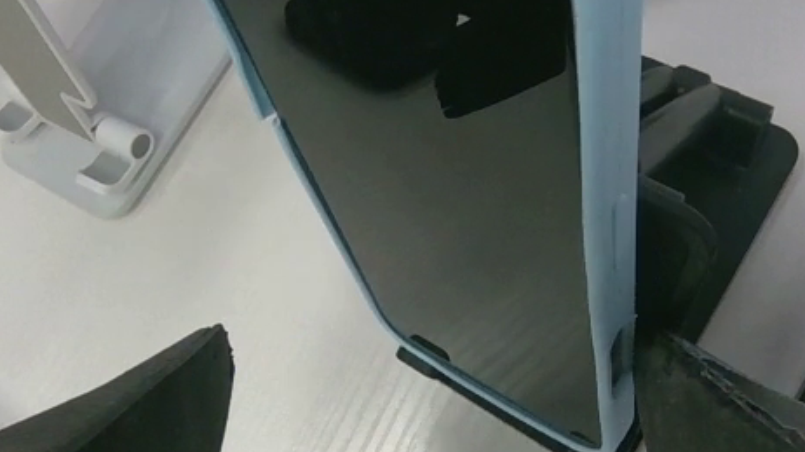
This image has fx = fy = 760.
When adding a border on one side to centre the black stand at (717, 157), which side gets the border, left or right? right
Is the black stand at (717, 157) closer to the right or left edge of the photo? right
